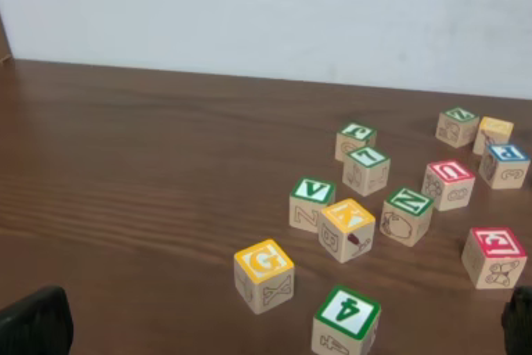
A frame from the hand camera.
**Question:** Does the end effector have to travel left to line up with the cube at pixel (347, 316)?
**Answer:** no

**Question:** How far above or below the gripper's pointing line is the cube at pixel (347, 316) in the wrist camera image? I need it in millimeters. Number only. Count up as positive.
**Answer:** -124

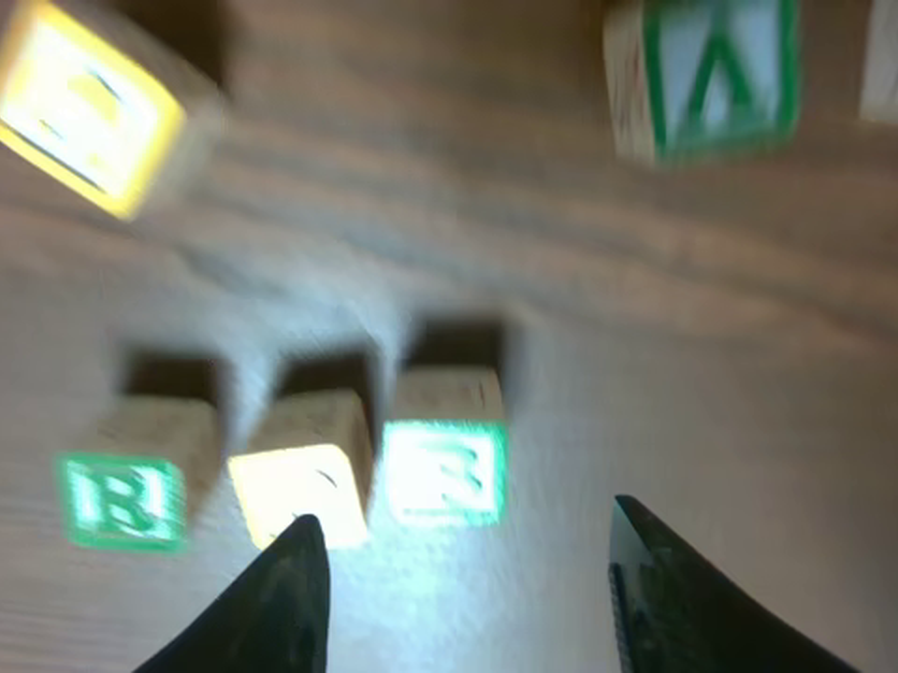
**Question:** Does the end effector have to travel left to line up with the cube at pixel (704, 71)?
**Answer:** no

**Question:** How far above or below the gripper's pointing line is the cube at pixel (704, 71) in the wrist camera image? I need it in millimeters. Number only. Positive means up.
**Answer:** 69

